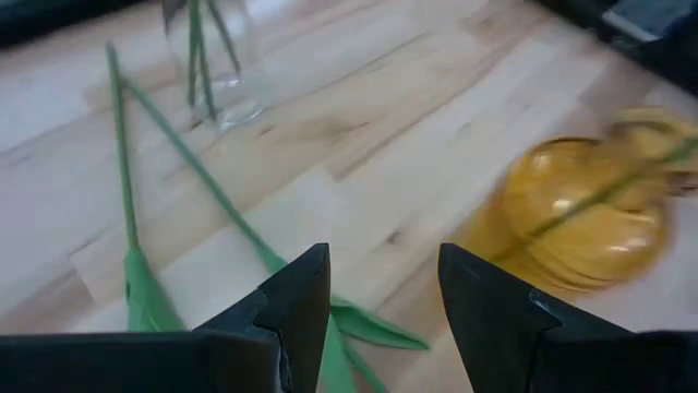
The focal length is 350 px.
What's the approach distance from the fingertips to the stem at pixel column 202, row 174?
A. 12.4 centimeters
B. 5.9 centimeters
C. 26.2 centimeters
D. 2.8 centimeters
A. 12.4 centimeters
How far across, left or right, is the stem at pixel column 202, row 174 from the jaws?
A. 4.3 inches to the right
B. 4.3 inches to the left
B. 4.3 inches to the left
